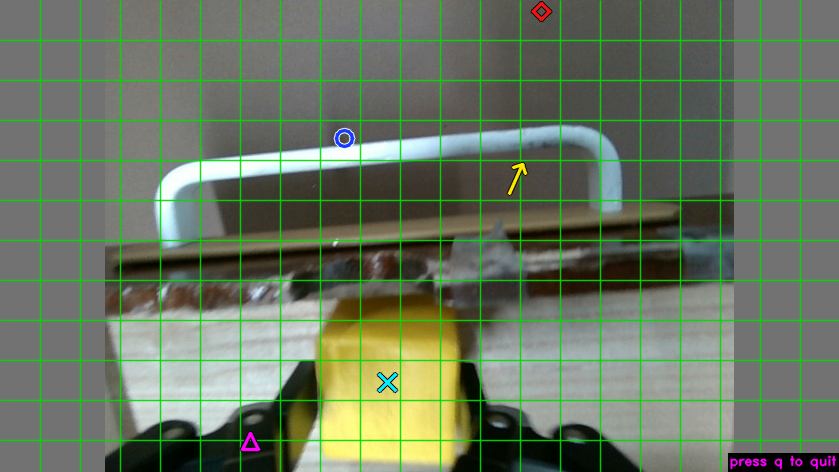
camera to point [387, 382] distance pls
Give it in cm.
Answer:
13.9 cm
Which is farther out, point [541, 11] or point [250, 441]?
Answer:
Point [541, 11]
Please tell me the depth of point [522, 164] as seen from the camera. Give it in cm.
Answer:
28.3 cm
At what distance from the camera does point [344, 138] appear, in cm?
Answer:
28.3 cm
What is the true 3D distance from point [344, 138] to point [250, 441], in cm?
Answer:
21.5 cm
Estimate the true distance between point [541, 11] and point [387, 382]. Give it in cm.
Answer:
24.0 cm
